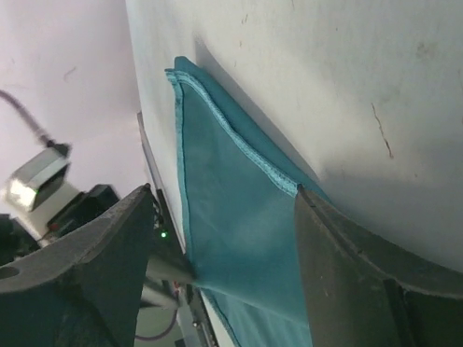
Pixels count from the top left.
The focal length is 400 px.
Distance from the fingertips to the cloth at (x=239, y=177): 75 mm.
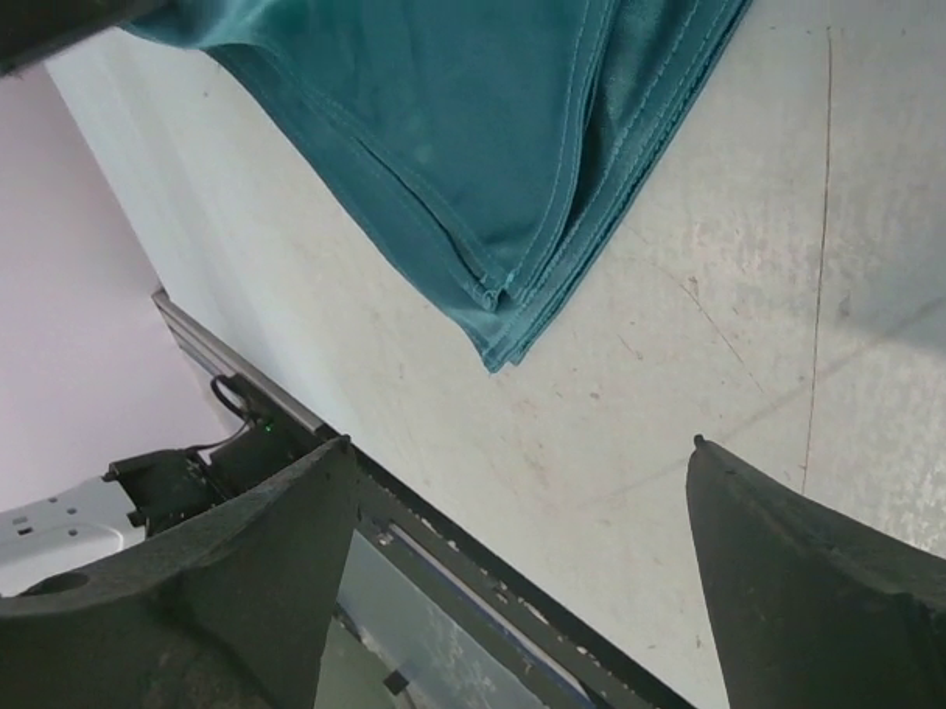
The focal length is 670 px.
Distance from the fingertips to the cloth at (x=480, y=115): 104 mm.
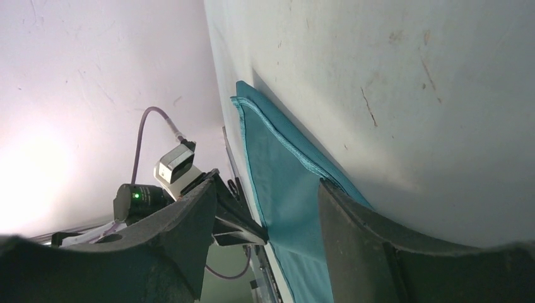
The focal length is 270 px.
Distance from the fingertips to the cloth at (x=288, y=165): 51 mm.
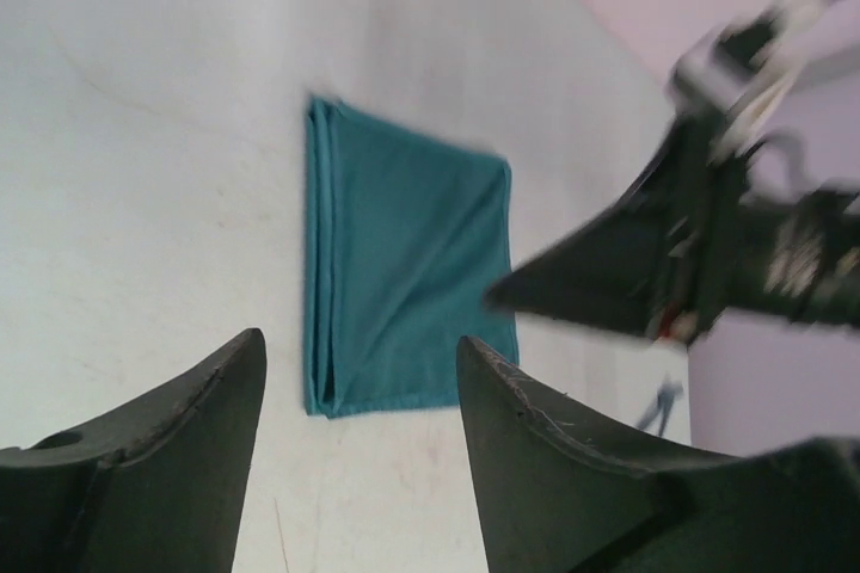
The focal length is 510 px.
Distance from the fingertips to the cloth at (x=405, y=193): 306 mm.
